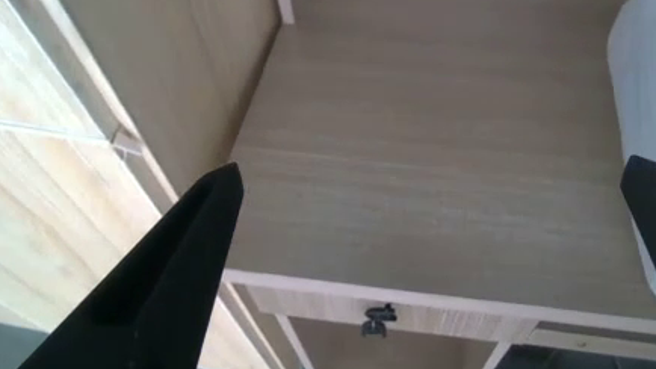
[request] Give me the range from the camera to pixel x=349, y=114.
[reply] 0.511 metres
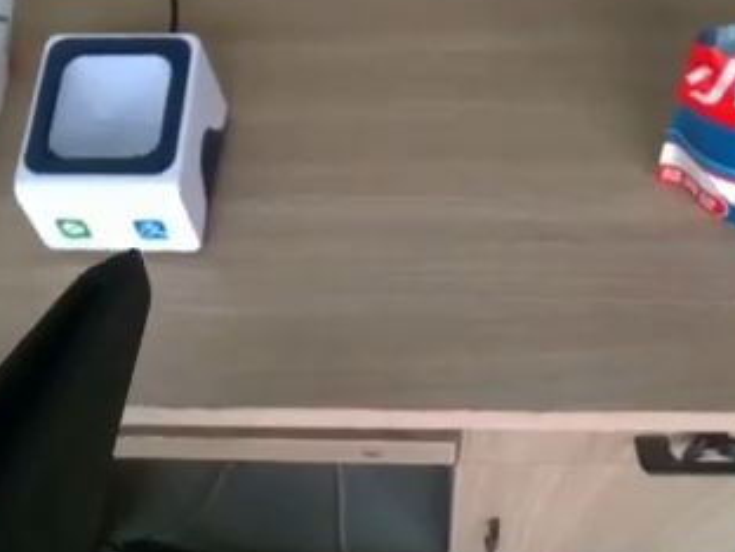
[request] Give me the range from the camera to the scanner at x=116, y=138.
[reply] 0.427 metres
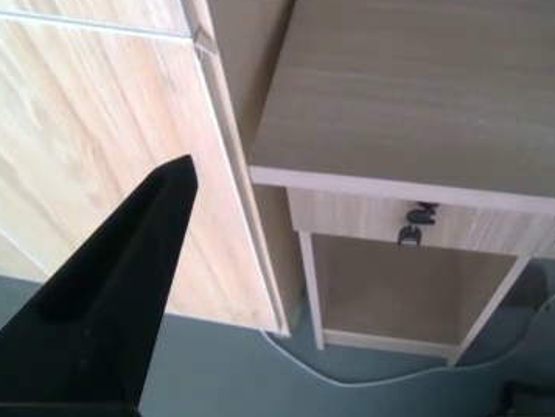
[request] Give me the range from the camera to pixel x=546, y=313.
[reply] 1.043 metres
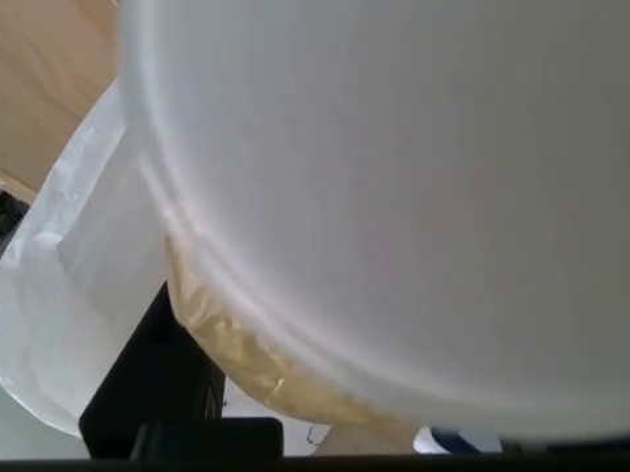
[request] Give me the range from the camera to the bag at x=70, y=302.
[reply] 0.272 metres
